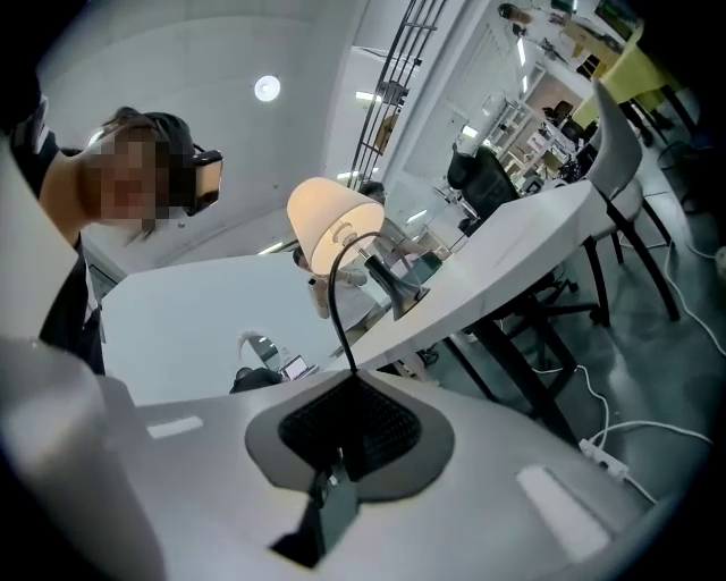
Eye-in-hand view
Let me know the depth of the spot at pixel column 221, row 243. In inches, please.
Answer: Roughly 194.6 inches
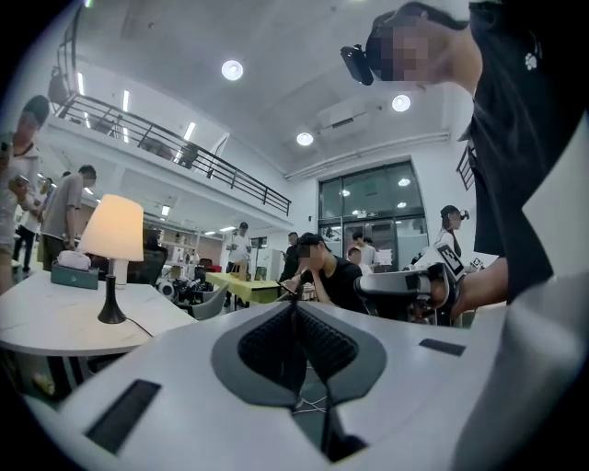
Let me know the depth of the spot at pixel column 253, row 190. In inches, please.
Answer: Roughly 161.8 inches
